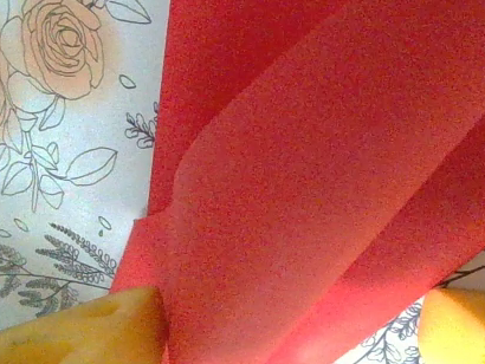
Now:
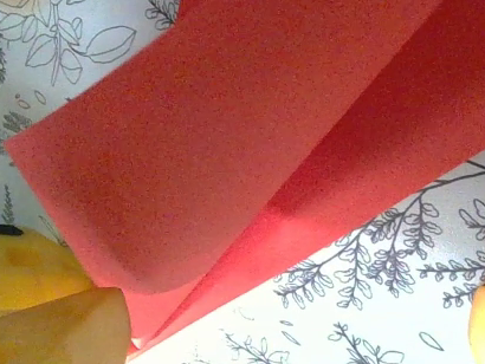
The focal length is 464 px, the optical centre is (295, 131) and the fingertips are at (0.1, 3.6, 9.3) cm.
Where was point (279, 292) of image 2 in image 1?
out of view
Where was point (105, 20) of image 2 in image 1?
[83, 143]
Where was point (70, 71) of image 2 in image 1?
[51, 196]
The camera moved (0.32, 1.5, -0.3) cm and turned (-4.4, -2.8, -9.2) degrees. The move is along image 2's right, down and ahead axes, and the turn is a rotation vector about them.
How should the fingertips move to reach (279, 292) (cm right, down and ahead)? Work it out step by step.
Match in image 1: out of view, so can't triangulate
Depth ≈ 11.7 cm
Right of the camera = (x - centre x) · depth / focal length = (279 - 295) · 11.7 / 464 = -0.4 cm
Down from the camera = (y - centre y) · depth / focal length = (292 - 131) · 11.7 / 464 = 4.1 cm
From the fingertips = (right, down, depth) - fingertips = (-0.4, 4.1, 11.7) - (0.1, 3.6, 9.3) = (-0.5, 0.5, 2.4) cm
Would closing now pinch that exact spot? no
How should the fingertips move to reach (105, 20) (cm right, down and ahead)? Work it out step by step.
Match in image 1: (83, 143)
Lens distortion: small
Corrected for the turn = (83, 143) rotated by (4.4, 2.8, 9.2) degrees = (113, 76)
Parallax in y = 76 - 20 = 56 px
Pixels from centre = 76 - 131 = -55 px
Depth = (focal length · move down - pixels from centre · move ahead) / parallax = (464 · 1.5 - (-55) · (-0.3)) / 56 = (696 - 16.5) / 56 = 679.5 / 56 = 12.1 cm
Right of the camera = (x - centre x) · depth / focal length = (105 - 295) · 12.1 / 464 = -5.0 cm
Down from the camera = (y - centre y) · depth / focal length = (20 - 131) · 12.1 / 464 = -2.9 cm
From the fingertips = (right, down, depth) - fingertips = (-5.0, -2.9, 12.1) - (0.1, 3.6, 9.3) = (-5.1, -6.5, 2.8) cm
Would closing now pinch that exact spot? no
